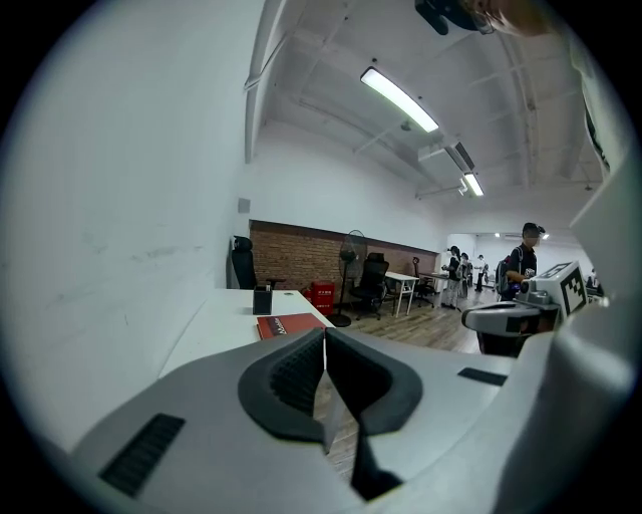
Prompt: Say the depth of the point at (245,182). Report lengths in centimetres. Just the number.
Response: 166.3

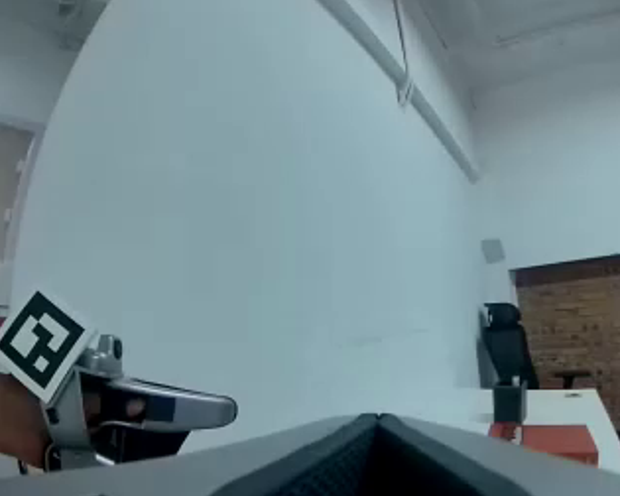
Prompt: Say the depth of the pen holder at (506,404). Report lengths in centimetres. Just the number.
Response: 63.8

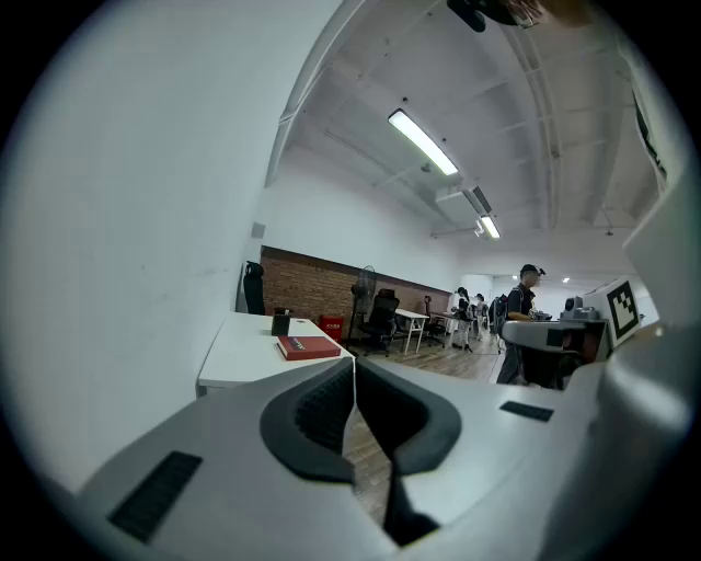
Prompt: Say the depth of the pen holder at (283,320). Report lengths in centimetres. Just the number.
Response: 77.8

